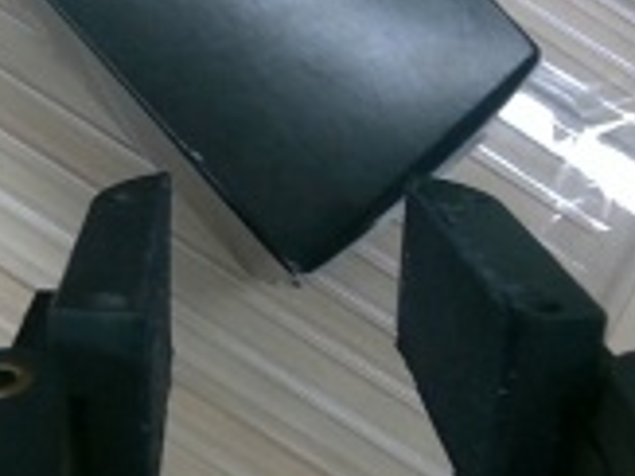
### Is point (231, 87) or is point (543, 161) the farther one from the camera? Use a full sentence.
Out of point (231, 87) and point (543, 161), the one further from the camera is point (543, 161).

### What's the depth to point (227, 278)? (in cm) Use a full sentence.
The scene depth at point (227, 278) is 17.2 cm.

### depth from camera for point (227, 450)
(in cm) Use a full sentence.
Along the camera's viewing axis, point (227, 450) is 17.1 cm out.

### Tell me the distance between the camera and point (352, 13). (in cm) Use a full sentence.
From the viewpoint of this photo, point (352, 13) is 13.0 cm away.

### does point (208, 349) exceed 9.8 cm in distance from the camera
yes

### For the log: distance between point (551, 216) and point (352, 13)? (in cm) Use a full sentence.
In the real scene, point (551, 216) and point (352, 13) are separated by 7.6 cm, point to point.

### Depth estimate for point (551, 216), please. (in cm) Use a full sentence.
From where the picture was taken, point (551, 216) is about 18.5 cm away.

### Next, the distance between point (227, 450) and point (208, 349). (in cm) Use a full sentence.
Point (208, 349) lies at a distance from point (227, 450) of about 2.0 cm.

